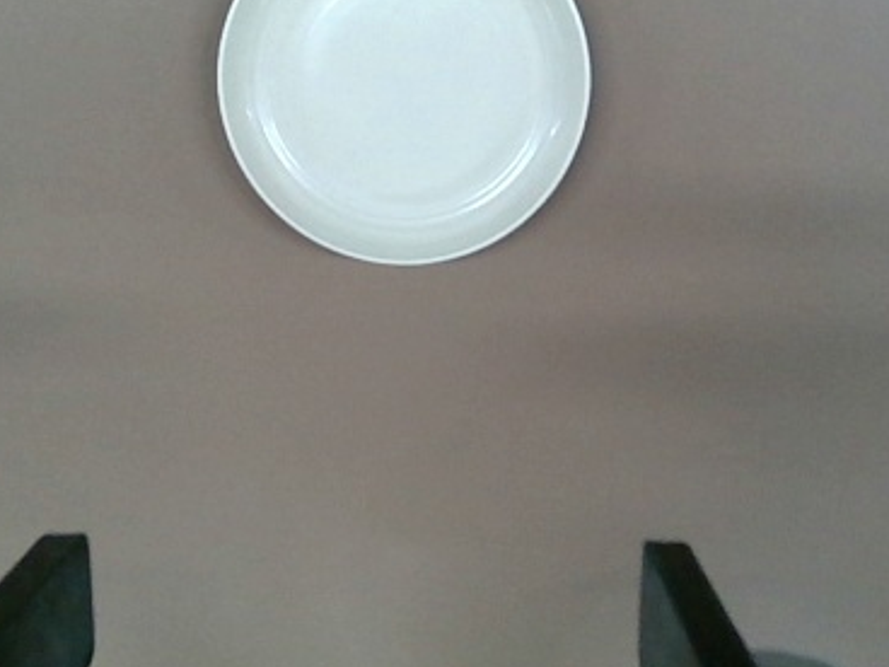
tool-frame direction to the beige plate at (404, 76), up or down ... up
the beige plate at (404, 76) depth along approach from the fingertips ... 14.4 inches
